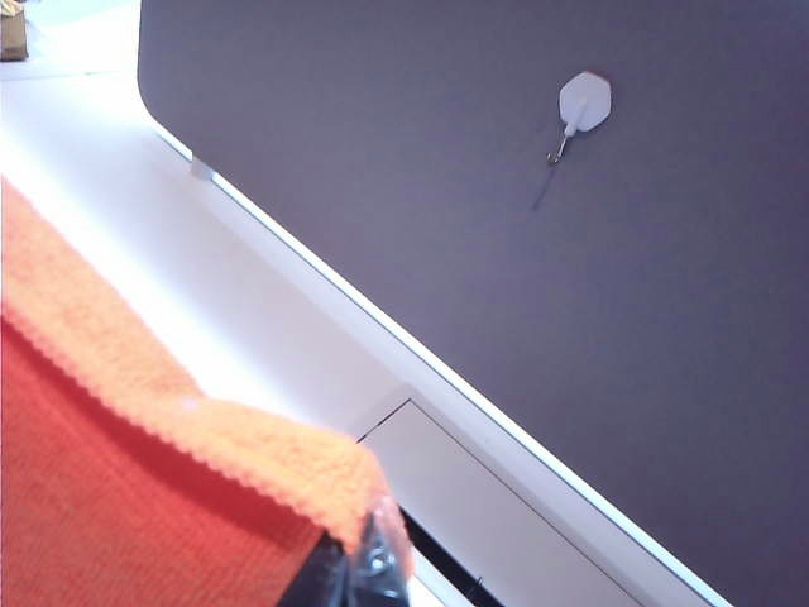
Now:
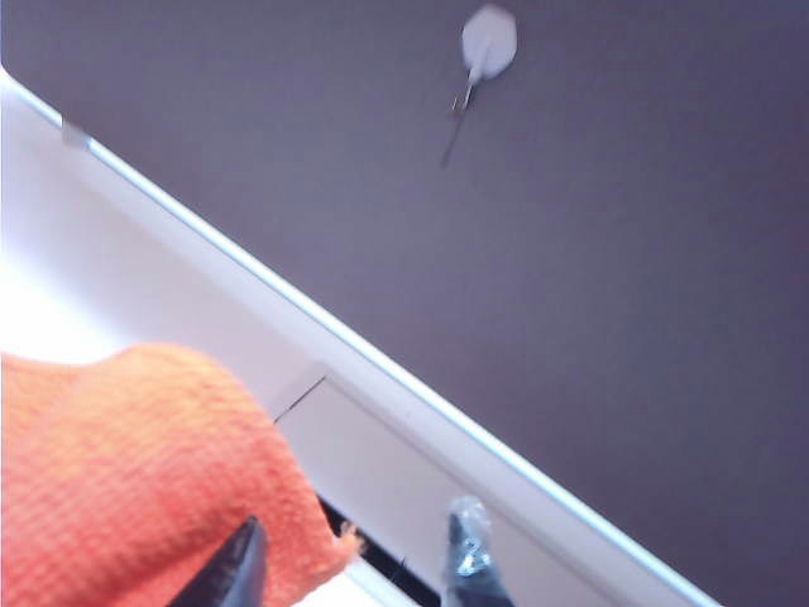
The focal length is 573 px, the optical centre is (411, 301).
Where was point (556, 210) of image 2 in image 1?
[643, 256]
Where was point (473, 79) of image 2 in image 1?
[568, 132]
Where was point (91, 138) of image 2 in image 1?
[215, 172]
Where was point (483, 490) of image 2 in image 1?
[557, 520]
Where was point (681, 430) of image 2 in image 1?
[763, 478]
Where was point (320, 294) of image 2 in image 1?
[409, 321]
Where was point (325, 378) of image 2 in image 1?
[410, 400]
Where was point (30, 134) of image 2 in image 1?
[165, 168]
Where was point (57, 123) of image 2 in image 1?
[188, 157]
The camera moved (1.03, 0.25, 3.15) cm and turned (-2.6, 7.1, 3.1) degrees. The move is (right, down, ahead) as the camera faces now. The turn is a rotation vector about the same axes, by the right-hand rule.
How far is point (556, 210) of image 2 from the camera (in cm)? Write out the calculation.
In image 1: (643, 256)
Lens distortion: small
Corrected for the turn = (643, 256) rotated by (2.6, -7.1, -3.1) degrees = (562, 222)
Shift in y = 222 - 210 = 12 px
Pixels from centre = 222 - 301 = -79 px
Depth = (focal length · move down - pixels from centre · move ahead) / shift = (573 · 0.25 - (-79) · 3.15) / 12 = (143.25 - (-248.85)) / 12 = 392.1 / 12 = 32.7 cm
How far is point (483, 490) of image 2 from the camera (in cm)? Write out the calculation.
In image 1: (557, 520)
Lens distortion: small
Corrected for the turn = (557, 520) rotated by (2.6, -7.1, -3.1) degrees = (492, 480)
Shift in y = 480 - 490 = -10 px
Pixels from centre = 480 - 301 = 179 px
Depth = (focal length · move down - pixels from centre · move ahead) / shift = (573 · 0.25 - 179 · 3.15) / (-10) = (143.25 - 563.85) / (-10) = -420.6 / (-10) = 42.1 cm
